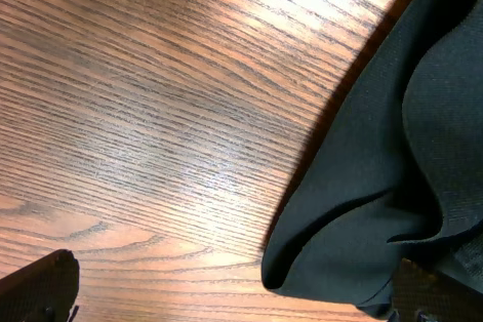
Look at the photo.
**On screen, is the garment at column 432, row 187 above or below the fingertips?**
Above

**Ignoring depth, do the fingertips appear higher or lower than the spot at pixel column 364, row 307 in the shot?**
Higher

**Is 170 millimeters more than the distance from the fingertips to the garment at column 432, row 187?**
Yes

